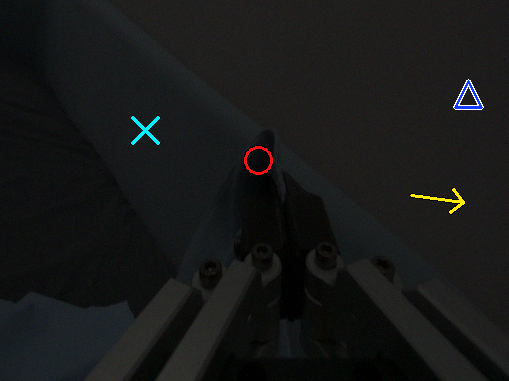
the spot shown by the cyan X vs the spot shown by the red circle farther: The spot shown by the cyan X.
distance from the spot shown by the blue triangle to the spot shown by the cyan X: 82 centimetres.
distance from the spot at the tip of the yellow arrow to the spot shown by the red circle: 59 centimetres.
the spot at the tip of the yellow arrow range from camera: 53 centimetres.
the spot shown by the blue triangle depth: 50 centimetres.
